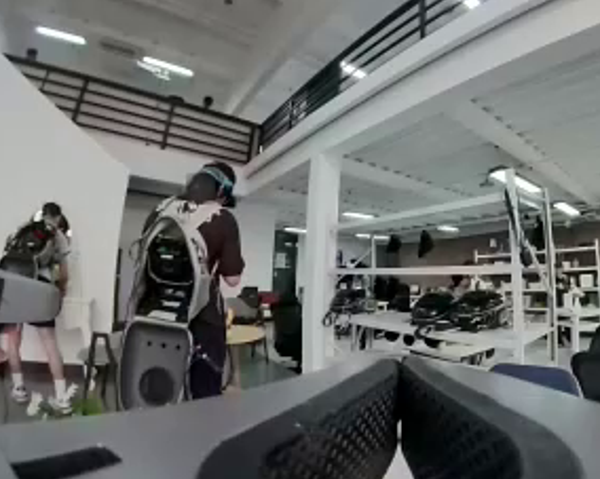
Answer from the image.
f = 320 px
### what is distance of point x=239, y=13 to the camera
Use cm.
568 centimetres

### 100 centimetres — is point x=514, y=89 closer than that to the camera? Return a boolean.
false

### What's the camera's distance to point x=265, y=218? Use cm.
710 centimetres

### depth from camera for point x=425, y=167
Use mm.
4427 millimetres

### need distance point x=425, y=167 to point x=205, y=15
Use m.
5.38 metres

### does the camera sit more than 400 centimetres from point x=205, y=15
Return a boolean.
true

